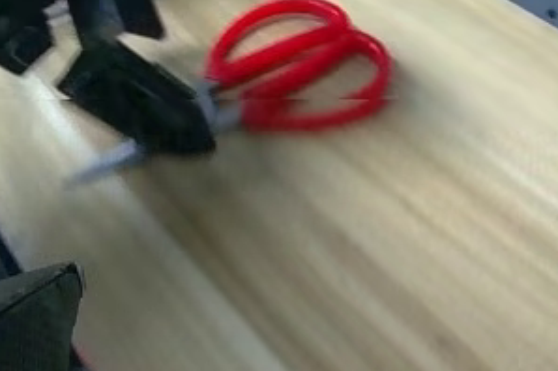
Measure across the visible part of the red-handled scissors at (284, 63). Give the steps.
Real size: about 9.0 cm
Endpoints: (206, 65), (389, 62)
Size in pixels = sqrt((389 - 206)^2 + (65 - 62)^2) = 183 px
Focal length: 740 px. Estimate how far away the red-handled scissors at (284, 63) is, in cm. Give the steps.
Distance = focal length * real size / size in pixels = 740 * 9.0 / 183 = 36.4 cm
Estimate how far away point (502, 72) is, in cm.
36.1
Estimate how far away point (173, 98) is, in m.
0.307
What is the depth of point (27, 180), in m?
0.327
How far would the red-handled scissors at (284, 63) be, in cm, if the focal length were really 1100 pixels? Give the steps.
Distance = focal length * real size / size in pixels = 1100 * 9.0 / 183 = 54.1 cm
